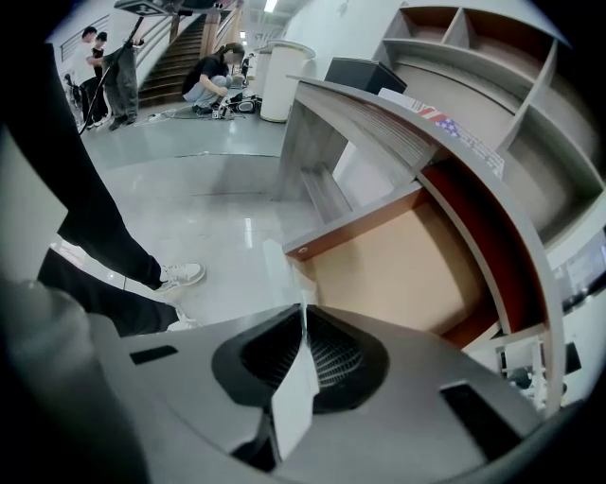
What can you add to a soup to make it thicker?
Cornstarch mixed with cold water.
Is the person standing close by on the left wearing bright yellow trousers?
No, the trousers are black.
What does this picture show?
It shows a gripper's view of an open desk drawer in a large indoor room with several people around.
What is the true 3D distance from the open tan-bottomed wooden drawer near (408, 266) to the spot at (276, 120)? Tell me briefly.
Roughly 157.5 centimetres.
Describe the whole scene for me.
A fisheye view looks past a gripper at a grey desk with its drawer pulled out, next to some shelving. Someone in dark trousers and light shoes stands on the left on a shiny pale floor. Farther back, a person crouches near some equipment and others stand close to a staircase.
